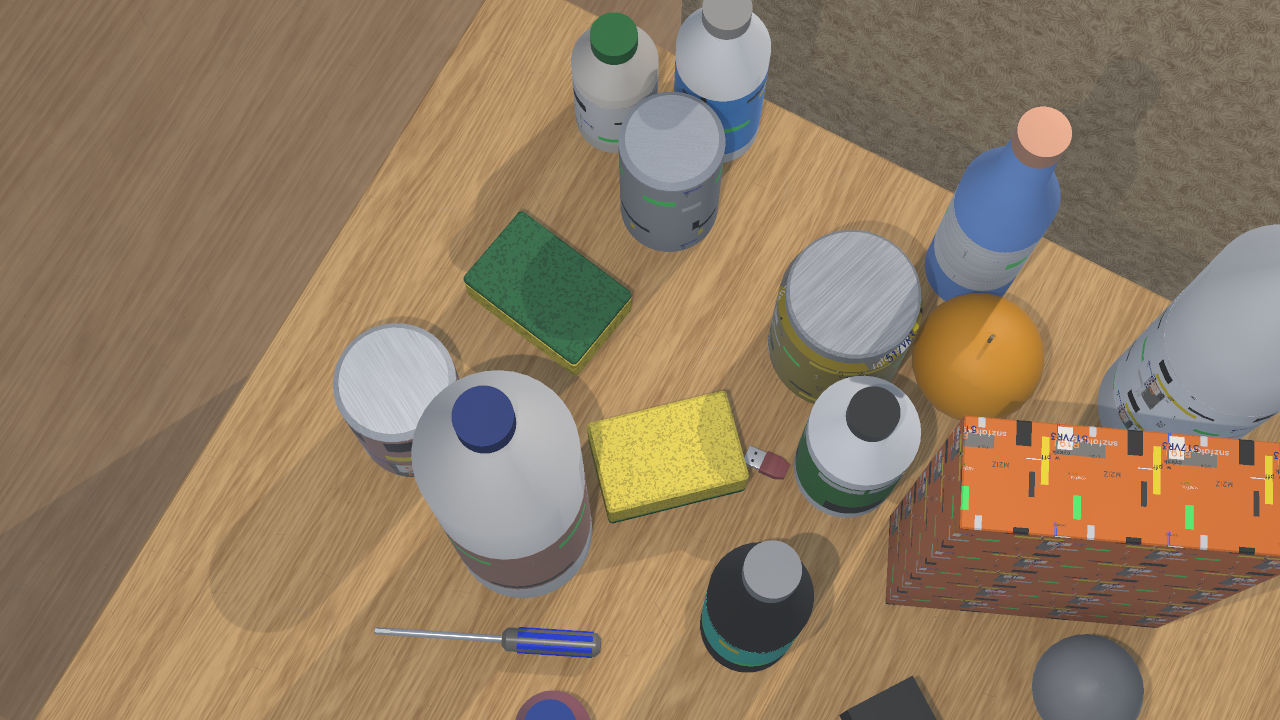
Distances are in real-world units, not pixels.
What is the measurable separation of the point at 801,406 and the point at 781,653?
0.183 metres

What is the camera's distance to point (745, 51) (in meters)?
1.074

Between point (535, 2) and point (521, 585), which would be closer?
point (521, 585)

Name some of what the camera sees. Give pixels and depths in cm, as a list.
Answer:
- bottle [1000, 209]: 102.8 cm
- jar [844, 312]: 105.7 cm

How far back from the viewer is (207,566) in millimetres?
1133

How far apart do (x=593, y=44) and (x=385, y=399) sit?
10.08 inches

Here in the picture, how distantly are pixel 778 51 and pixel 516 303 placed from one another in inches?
32.93

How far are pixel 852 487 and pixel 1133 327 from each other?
0.847ft

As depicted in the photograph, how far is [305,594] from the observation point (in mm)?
1128

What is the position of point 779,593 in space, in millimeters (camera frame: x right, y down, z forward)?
(71, 119, 896)

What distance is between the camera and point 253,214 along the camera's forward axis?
2133 millimetres

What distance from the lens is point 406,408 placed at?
3.437ft

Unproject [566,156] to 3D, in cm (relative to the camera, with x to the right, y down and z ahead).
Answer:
(-5.1, -14.0, 120.9)

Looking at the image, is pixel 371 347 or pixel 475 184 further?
pixel 475 184

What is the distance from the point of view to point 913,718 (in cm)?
106.2

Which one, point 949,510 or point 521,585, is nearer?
point 949,510

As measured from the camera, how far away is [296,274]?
2.113 metres

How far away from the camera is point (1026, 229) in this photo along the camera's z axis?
1.039 m
